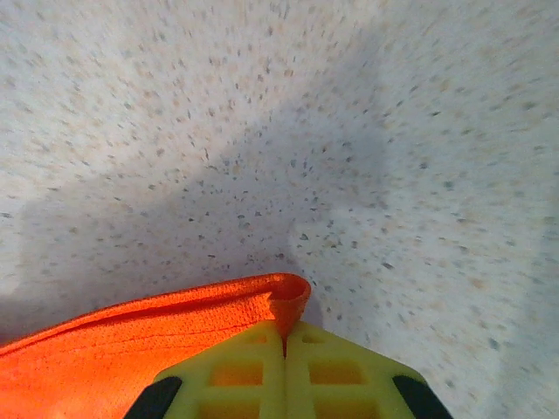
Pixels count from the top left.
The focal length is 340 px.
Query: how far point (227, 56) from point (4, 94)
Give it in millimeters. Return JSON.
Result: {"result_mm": 125}
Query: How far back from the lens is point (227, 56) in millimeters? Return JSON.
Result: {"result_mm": 172}
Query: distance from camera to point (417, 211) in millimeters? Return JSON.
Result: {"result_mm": 157}
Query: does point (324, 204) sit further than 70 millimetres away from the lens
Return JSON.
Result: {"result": true}
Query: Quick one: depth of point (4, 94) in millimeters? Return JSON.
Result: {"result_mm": 184}
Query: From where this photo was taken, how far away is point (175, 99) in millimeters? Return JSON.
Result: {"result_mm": 173}
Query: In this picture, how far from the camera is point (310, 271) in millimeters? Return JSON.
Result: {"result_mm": 161}
